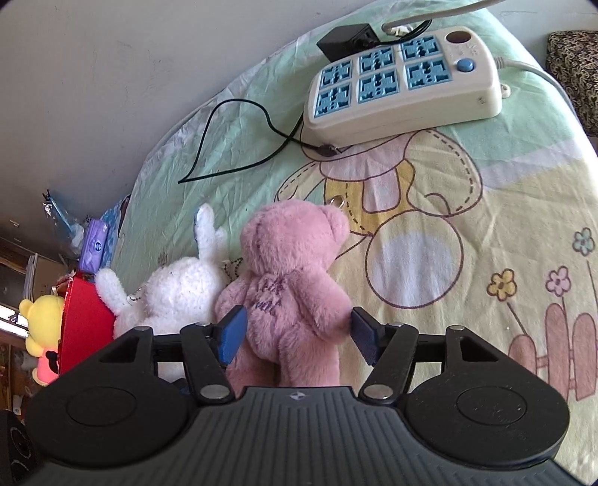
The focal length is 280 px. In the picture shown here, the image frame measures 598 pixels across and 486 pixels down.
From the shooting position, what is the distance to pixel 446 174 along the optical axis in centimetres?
16.3

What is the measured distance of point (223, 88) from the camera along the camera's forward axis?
17.55 inches

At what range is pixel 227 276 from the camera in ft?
0.750

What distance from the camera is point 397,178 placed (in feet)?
0.608

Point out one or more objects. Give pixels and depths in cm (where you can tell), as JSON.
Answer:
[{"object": "wall", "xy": [150, 56], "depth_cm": 36.5}, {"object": "yellow plush toy", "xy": [41, 325]}, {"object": "white plush rabbit", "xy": [179, 295], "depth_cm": 18.6}, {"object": "black adapter", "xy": [348, 41], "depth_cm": 21.6}, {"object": "pink teddy bear", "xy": [292, 295], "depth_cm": 15.8}, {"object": "red container", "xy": [84, 318], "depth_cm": 21.3}]

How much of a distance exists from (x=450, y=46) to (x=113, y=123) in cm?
67.2

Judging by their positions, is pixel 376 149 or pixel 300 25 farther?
pixel 300 25

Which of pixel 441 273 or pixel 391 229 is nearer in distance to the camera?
pixel 441 273

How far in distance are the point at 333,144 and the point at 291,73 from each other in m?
0.180

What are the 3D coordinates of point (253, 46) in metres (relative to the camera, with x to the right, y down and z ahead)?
(-0.074, -0.317, 0.366)

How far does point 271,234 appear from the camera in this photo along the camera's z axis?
0.161m

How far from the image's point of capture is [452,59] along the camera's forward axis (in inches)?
5.80

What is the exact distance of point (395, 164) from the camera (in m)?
0.190

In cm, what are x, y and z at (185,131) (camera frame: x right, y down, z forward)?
(-22.1, -21.7, 48.5)

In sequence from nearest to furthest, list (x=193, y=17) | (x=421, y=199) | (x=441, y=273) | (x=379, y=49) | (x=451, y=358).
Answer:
(x=451, y=358) → (x=441, y=273) → (x=421, y=199) → (x=379, y=49) → (x=193, y=17)

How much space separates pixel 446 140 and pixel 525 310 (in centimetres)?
12.5

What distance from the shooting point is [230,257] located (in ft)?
0.840

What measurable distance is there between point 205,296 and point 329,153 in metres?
0.155
